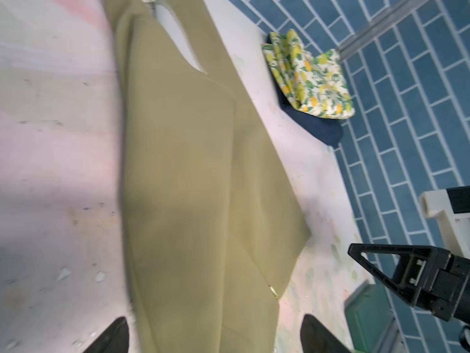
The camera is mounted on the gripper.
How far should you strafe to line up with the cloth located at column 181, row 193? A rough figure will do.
left: 3 cm
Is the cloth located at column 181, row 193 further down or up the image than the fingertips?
up
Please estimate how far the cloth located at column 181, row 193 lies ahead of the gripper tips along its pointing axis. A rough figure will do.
11 cm
